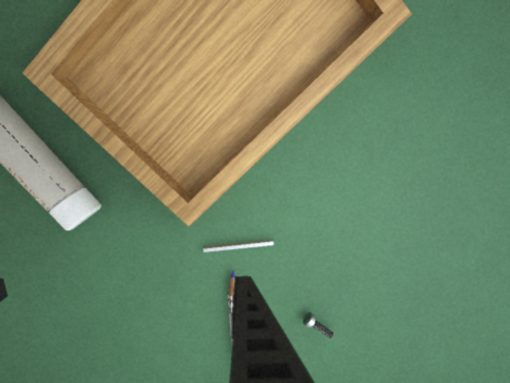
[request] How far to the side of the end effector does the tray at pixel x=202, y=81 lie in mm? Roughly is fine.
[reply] right 23 mm
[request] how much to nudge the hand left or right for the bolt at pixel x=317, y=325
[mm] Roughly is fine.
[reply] right 80 mm
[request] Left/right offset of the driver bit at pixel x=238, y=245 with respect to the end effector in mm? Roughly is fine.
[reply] right 38 mm
